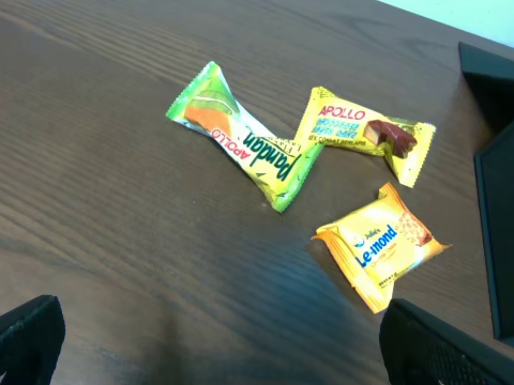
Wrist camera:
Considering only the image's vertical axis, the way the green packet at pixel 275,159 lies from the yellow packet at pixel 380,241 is up.
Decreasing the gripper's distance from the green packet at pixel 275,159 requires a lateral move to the right.
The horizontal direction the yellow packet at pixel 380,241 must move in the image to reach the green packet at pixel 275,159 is left.
